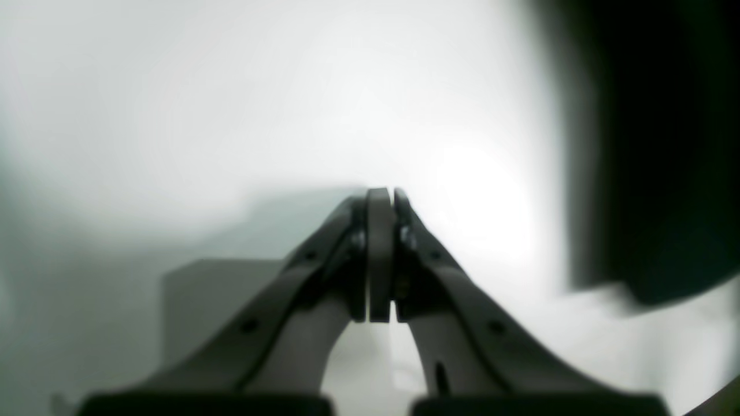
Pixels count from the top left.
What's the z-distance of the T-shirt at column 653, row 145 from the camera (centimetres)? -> about 13.6 cm
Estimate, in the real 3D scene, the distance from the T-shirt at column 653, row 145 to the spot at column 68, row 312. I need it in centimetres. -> about 24.7 cm
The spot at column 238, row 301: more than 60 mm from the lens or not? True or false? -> true
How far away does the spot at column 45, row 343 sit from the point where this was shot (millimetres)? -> about 117 mm
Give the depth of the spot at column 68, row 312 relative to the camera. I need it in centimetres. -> about 11.6 cm
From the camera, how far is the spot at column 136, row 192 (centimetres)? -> about 11.4 cm
